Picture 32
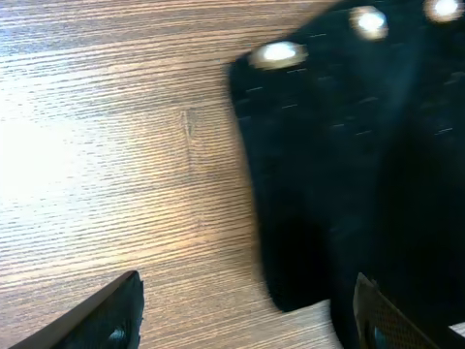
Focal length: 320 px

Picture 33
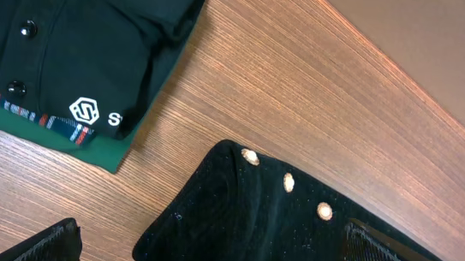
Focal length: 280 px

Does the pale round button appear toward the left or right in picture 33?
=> right
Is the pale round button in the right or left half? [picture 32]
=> right
